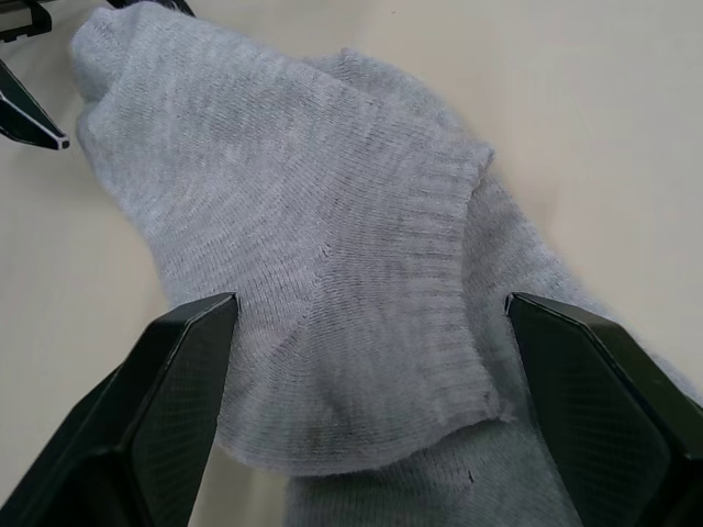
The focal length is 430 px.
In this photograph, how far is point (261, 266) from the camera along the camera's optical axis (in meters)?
0.107

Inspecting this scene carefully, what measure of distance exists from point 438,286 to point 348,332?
22mm

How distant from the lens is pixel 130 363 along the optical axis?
2.58 inches

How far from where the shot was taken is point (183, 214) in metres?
0.125

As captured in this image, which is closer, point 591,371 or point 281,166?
point 591,371

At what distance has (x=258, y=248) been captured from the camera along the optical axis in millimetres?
109

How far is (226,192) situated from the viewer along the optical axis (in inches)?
4.68

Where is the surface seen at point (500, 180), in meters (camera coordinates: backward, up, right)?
(-0.103, 0.019, 0.036)

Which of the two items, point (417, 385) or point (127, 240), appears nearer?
point (417, 385)

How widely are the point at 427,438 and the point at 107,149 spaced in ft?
0.438

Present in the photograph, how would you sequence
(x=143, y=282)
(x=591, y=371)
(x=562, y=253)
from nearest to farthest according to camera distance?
(x=591, y=371), (x=562, y=253), (x=143, y=282)

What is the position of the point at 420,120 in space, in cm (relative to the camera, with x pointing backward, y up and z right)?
(-10.6, 3.4, 1.7)

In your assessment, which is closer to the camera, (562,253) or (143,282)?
(562,253)

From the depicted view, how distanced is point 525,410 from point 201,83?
119mm

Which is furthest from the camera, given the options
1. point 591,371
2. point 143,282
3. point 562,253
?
point 143,282

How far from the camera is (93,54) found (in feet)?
0.468

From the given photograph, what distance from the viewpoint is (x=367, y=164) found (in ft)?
0.345

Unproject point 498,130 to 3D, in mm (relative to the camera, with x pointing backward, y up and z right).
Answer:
(-117, 35, 40)

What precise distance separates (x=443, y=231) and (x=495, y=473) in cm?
5.0

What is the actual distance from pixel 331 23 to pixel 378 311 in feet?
0.420

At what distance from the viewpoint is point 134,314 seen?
128mm

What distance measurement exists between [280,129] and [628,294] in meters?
0.092

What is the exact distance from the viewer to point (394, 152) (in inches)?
4.11
